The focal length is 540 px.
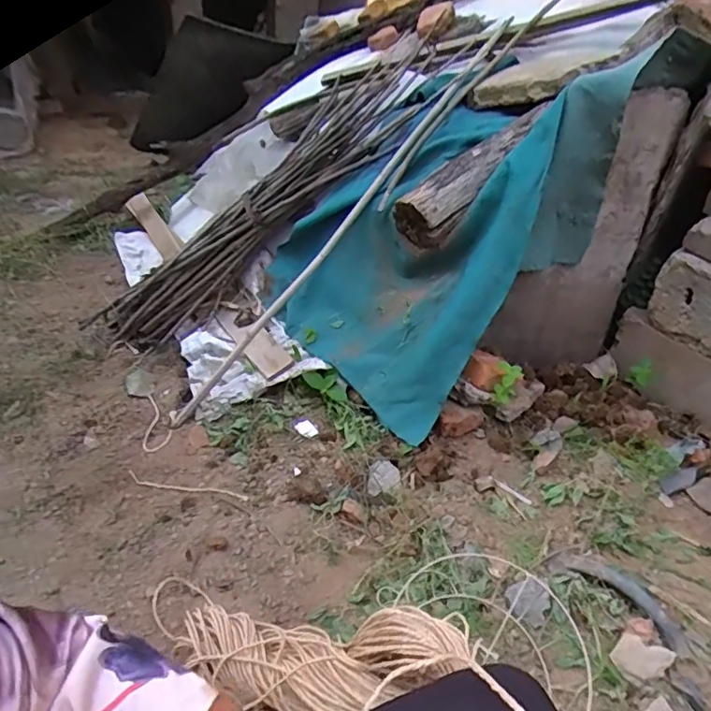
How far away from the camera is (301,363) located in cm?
133.7

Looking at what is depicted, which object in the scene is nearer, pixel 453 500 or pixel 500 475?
pixel 453 500

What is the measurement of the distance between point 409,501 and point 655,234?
92.5 cm

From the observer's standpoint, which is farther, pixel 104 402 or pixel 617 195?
pixel 104 402

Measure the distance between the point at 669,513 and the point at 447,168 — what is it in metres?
0.886

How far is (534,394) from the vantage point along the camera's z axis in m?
1.375

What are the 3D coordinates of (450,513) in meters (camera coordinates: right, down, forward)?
(0.191, 0.318, 1.088)

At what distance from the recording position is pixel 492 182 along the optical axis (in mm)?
1212

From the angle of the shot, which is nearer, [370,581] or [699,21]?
[370,581]

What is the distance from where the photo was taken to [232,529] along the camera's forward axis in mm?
1063

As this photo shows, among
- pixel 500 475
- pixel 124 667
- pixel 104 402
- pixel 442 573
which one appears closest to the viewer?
pixel 124 667

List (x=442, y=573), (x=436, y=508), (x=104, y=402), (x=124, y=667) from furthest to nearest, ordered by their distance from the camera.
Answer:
1. (x=104, y=402)
2. (x=436, y=508)
3. (x=442, y=573)
4. (x=124, y=667)

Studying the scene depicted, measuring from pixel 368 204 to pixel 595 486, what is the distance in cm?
85.5

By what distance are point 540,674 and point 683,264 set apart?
937mm

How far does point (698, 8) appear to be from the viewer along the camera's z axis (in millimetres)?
1314

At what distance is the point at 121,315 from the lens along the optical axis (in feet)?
5.024

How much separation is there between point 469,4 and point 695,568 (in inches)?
82.92

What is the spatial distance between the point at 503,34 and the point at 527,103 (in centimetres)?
32.1

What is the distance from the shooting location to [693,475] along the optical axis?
1.182 metres

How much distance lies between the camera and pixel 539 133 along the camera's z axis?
3.820 ft

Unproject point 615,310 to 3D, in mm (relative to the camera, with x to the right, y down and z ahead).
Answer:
(700, -122, 1455)

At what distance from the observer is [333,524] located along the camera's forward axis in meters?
1.062

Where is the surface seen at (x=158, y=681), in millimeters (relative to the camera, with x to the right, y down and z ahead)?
(-106, 175, 290)
